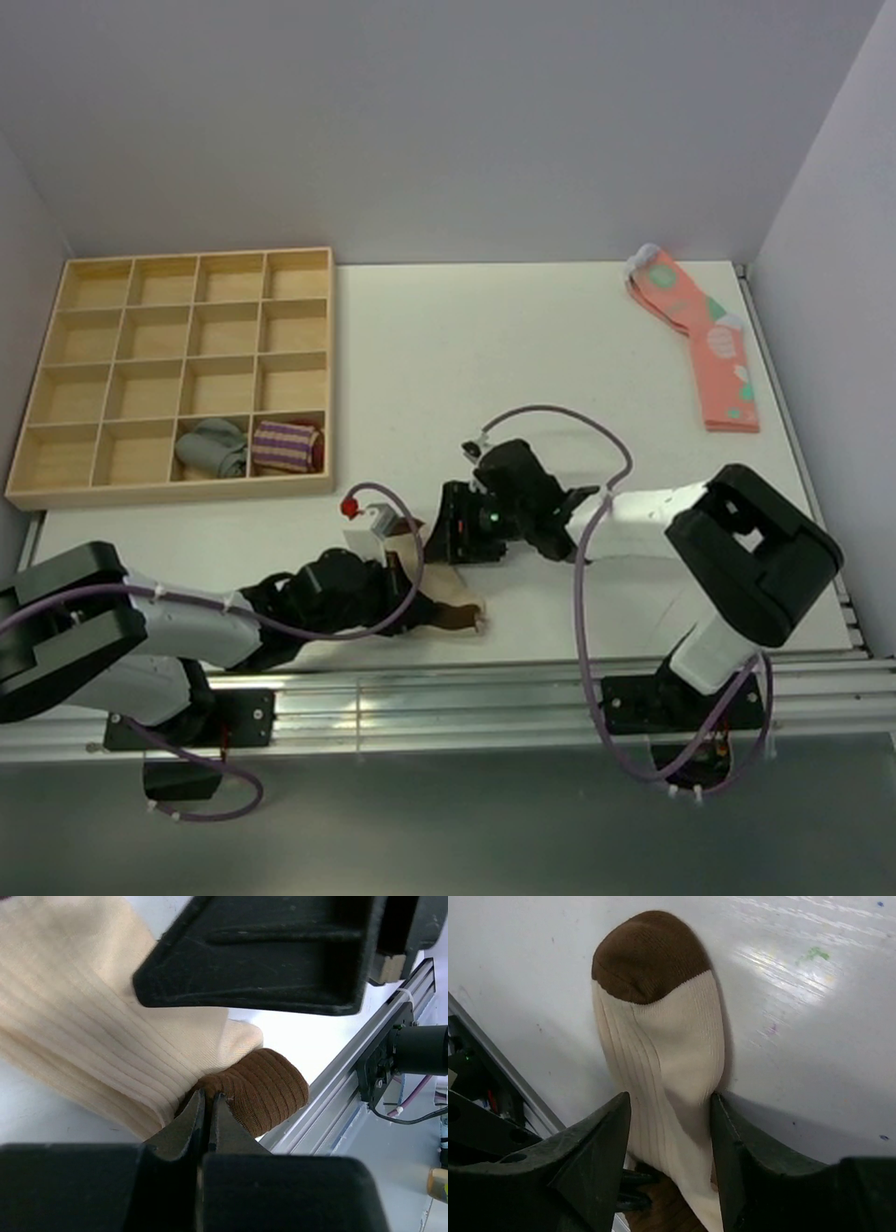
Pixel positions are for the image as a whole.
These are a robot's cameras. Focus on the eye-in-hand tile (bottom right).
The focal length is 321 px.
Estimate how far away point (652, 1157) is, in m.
0.183
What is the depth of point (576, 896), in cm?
17.3
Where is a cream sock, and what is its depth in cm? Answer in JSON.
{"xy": [670, 1047], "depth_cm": 14.8}
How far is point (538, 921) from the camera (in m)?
0.209
